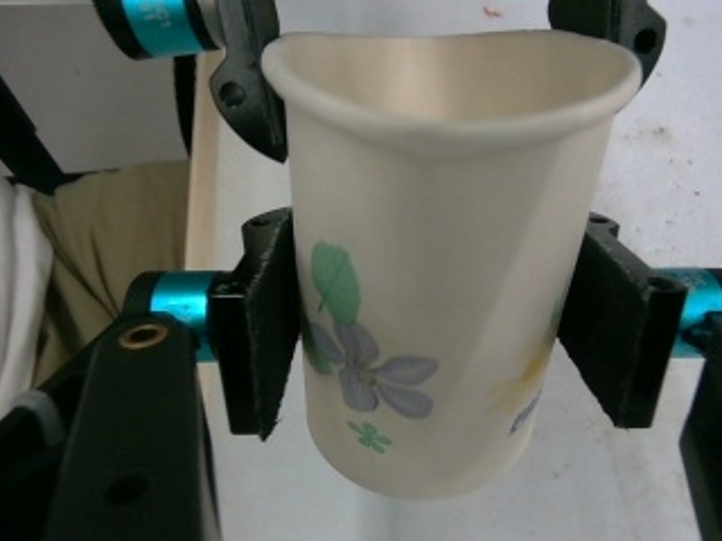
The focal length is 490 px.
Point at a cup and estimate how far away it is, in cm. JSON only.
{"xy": [447, 129], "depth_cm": 5.5}
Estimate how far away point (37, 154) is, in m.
0.475
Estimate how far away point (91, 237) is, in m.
0.307
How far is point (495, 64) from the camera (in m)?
0.095
